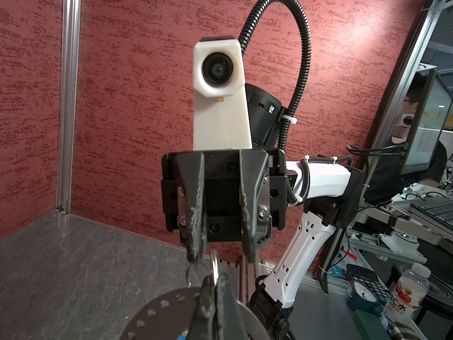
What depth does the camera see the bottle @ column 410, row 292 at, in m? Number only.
0.651
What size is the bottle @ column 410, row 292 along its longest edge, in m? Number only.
0.180
